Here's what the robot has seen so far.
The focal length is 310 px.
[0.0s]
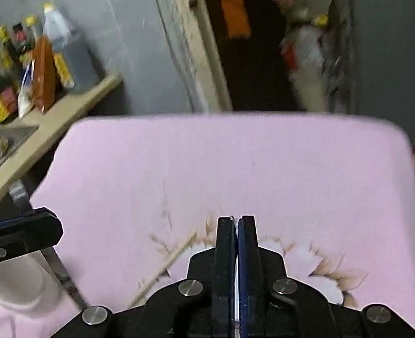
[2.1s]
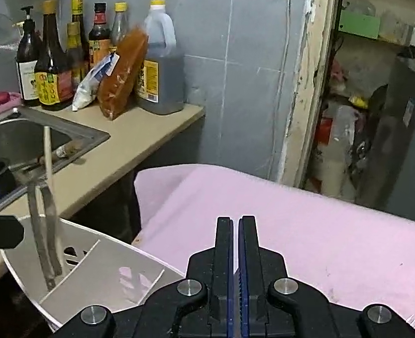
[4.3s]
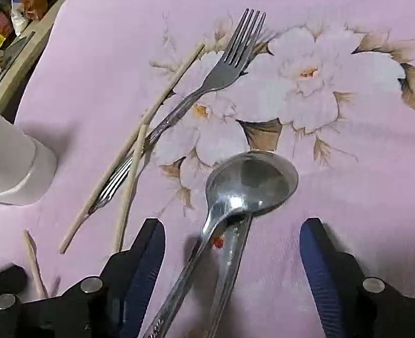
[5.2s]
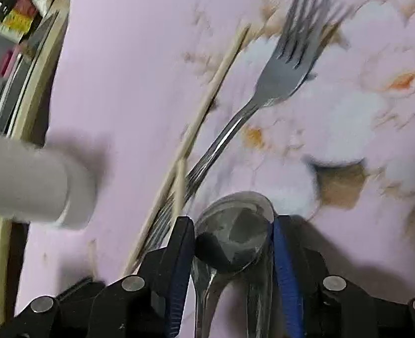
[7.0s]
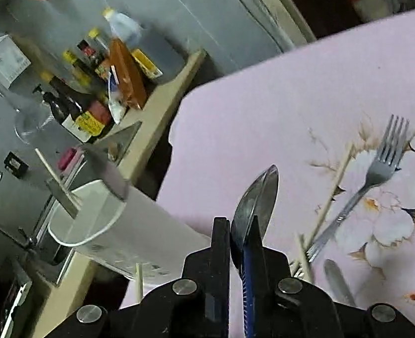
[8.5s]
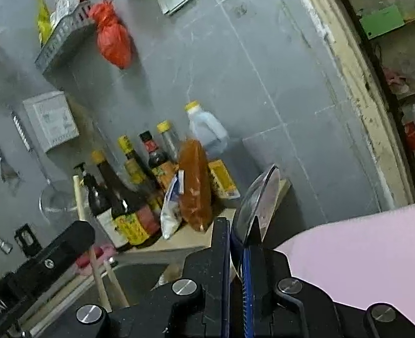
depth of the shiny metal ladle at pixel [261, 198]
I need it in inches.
That's 5.2 inches.
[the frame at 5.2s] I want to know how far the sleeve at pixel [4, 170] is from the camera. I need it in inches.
Roughly 6.6 inches from the viewpoint.
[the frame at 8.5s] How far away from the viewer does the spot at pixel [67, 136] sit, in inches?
I'd estimate 31.7 inches.
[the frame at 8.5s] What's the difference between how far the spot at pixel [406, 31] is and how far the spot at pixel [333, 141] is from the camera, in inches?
30.0 inches.
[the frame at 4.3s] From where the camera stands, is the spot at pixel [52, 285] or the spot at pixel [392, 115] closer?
Going with the spot at pixel [392, 115].
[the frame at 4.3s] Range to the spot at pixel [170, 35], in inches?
It's 10.2 inches away.
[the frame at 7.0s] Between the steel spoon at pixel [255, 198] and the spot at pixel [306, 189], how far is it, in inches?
That's roughly 6.8 inches.
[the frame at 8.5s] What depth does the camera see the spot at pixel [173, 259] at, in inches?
I'd estimate 23.8 inches.
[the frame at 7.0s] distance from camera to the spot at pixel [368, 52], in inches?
Somewhere near 11.9 inches.
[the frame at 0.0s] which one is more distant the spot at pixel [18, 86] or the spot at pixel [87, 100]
The spot at pixel [18, 86] is deeper.
